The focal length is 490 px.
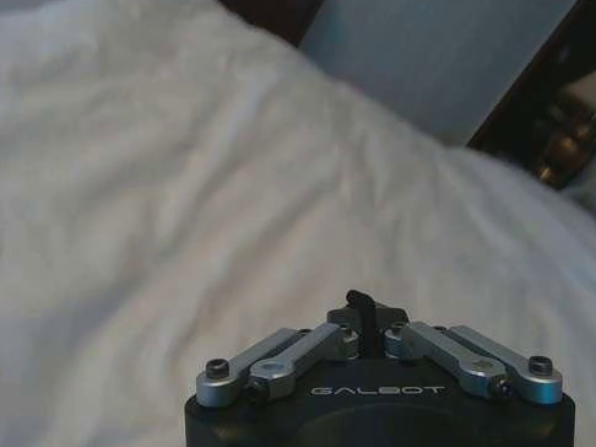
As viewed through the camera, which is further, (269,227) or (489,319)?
(489,319)

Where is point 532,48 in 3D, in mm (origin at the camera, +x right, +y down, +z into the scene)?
(1701, -1268, 3326)

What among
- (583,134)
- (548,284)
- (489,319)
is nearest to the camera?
(489,319)

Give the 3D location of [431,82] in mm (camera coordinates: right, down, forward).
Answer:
(972, -1026, 3433)

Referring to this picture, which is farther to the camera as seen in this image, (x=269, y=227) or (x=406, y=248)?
(x=406, y=248)

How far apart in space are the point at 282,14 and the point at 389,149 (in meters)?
1.986

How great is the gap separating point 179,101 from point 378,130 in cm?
60.6

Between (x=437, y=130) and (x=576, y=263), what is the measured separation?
2751mm

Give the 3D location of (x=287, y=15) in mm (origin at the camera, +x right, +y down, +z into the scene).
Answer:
(-58, -1186, 2726)

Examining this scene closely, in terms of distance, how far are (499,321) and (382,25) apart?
9.849 feet

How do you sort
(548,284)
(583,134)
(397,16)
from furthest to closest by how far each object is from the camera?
(397,16) > (583,134) > (548,284)

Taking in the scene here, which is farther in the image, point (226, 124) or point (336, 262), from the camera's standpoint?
point (226, 124)

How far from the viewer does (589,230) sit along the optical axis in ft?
3.994

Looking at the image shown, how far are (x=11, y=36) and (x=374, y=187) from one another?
20.88 inches

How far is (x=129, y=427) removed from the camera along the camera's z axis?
0.893 feet

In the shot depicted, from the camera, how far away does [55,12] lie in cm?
62.1

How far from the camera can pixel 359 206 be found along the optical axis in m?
0.679

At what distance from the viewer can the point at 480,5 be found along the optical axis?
124.75 inches

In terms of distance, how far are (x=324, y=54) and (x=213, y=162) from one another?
2977 mm

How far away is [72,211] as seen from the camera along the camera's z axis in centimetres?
37.4

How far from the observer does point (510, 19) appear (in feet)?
10.561

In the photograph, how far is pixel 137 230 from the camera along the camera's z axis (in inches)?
15.83

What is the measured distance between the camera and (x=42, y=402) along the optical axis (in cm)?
25.9
